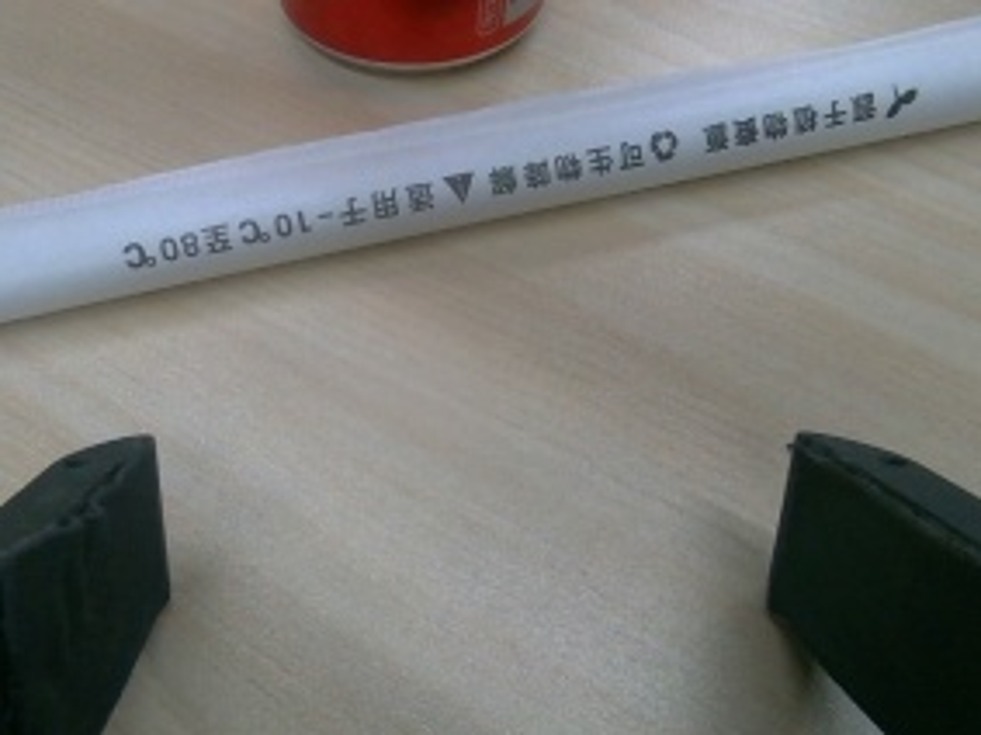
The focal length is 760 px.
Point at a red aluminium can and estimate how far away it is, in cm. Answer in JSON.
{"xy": [441, 39], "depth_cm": 14.5}
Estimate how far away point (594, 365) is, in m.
0.12
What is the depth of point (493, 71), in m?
0.15
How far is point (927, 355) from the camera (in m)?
0.12
